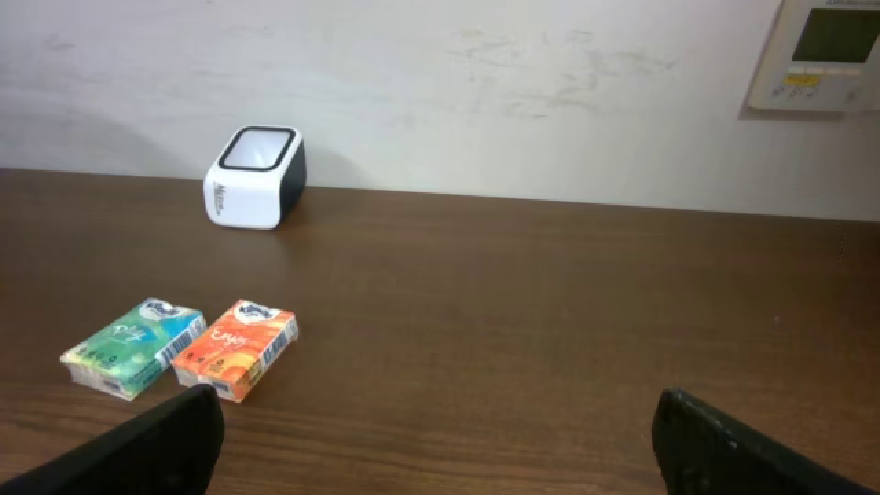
[request] is the orange pack located at <227, 359> close enough for the fingertips if they can only reach 56 centimetres?
A. No
B. Yes
[reply] B.
[request] Tell me: right or left, which direction moves the gripper toward the teal pack located at <124, 356>?
A. right
B. left
[reply] B.
